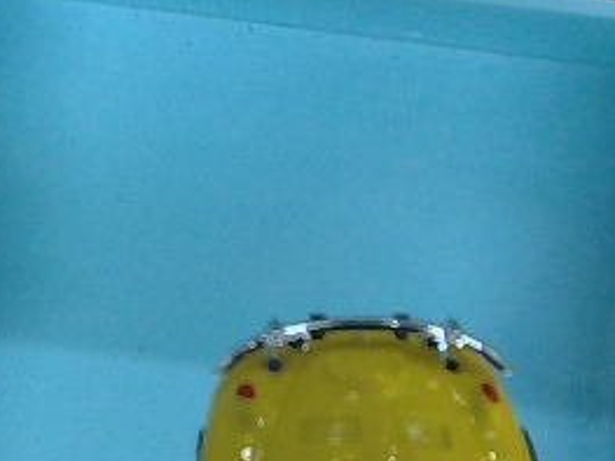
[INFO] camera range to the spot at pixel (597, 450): 35.4 cm
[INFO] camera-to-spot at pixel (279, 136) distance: 33.5 cm
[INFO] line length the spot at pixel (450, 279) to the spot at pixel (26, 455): 14.4 cm
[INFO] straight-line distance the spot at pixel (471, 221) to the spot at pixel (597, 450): 8.4 cm
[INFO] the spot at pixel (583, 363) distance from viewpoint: 35.0 cm
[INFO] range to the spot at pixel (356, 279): 34.2 cm
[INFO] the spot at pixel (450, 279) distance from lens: 34.3 cm
